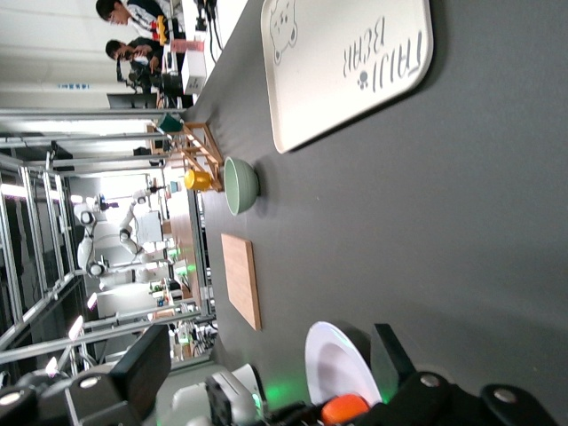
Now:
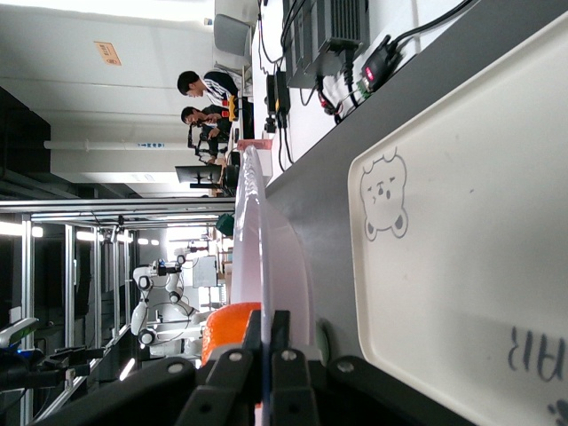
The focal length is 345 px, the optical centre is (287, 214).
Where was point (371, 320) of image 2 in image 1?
[281, 125]
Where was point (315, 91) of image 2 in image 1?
out of view
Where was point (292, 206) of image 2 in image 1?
[224, 88]
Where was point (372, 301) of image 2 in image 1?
[281, 109]
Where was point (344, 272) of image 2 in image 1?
[264, 107]
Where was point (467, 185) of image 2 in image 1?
out of view
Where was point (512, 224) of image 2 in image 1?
out of view
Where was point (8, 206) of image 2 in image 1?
out of view
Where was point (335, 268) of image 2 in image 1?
[258, 110]
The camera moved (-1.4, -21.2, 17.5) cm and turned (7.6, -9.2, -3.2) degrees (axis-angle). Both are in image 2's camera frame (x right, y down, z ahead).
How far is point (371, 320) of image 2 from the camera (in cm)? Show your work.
Same point in image 1: (281, 125)
Lens distortion: small
Corrected for the turn = (281, 125) rotated by (-7.6, 9.2, 3.2) degrees = (340, 173)
Disparity in y = 173 - 320 = -147 px
Pixels from centre = 173 - 214 = -41 px
Depth = (focal length * move down - pixels from centre * move ahead) / disparity = (345 * (-21.2) - (-41) * 17.5) / (-147) = (-7314 - (-717.5)) / (-147) = -6596.5 / (-147) = 44.9 cm
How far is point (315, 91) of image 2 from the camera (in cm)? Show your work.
Same point in image 1: out of view, so can't triangulate
Depth by eye: about 69.3 cm
